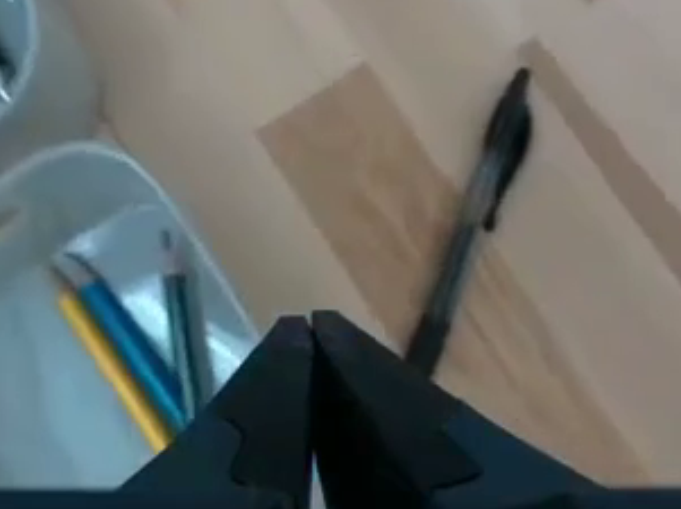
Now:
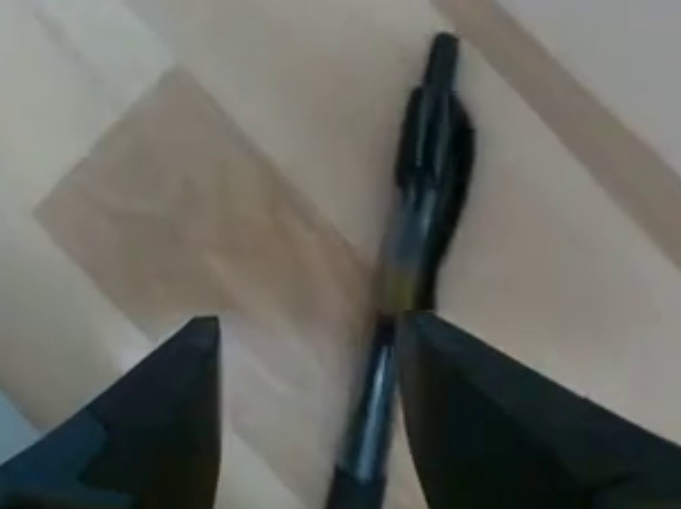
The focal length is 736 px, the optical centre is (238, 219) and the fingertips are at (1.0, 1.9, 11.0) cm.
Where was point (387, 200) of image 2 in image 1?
[474, 158]
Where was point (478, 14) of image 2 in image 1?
[543, 67]
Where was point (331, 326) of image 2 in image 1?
[428, 227]
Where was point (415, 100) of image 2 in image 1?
[500, 103]
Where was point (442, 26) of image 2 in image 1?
[522, 64]
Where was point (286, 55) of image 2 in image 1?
[429, 67]
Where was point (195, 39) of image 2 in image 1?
[379, 49]
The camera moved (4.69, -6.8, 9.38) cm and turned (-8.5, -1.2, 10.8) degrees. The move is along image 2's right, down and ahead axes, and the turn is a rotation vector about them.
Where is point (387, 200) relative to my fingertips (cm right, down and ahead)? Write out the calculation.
In image 1: (474, 158)
Lens distortion: small
Corrected for the turn = (474, 158) rotated by (8.5, 1.2, -10.8) degrees = (471, -1)
Shift in y = -1 - 200 = -201 px
Pixels from centre = -1 - 219 = -220 px
Depth = (focal length * move down - pixels from centre * move ahead) / shift = (736 * (-6.8) - (-220) * 9.38) / (-201) = (-5004.8 - (-2063.6)) / (-201) = -2941.2 / (-201) = 14.6 cm
Right of the camera = (x - centre x) * depth / focal length = (387 - 238) * 14.6 / 736 = 3.0 cm
Down from the camera = (y - centre y) * depth / focal length = (200 - 219) * 14.6 / 736 = -0.4 cm
From the fingertips = (right, down, depth) - fingertips = (3.0, -0.4, 14.6) - (1.0, 1.9, 11.0) = (2.0, -2.3, 3.6) cm
Would closing now pinch that exact spot? no
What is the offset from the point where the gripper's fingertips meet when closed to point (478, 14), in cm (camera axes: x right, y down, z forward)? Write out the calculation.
In image 1: (543, 67)
Lens distortion: small
Corrected for the turn = (543, 67) rotated by (8.5, 1.2, -10.8) degrees = (530, -113)
Shift in y = -113 - 14 = -127 px
Pixels from centre = -113 - 219 = -332 px
Depth = (focal length * move down - pixels from centre * move ahead) / shift = (736 * (-6.8) - (-332) * 9.38) / (-127) = (-5004.8 - (-3114.16)) / (-127) = -1890.64 / (-127) = 14.9 cm
Right of the camera = (x - centre x) * depth / focal length = (478 - 238) * 14.9 / 736 = 4.9 cm
Down from the camera = (y - centre y) * depth / focal length = (14 - 219) * 14.9 / 736 = -4.2 cm
From the fingertips = (right, down, depth) - fingertips = (4.9, -4.2, 14.9) - (1.0, 1.9, 11.0) = (3.9, -6.1, 3.9) cm
Would closing now pinch that exact spot? no
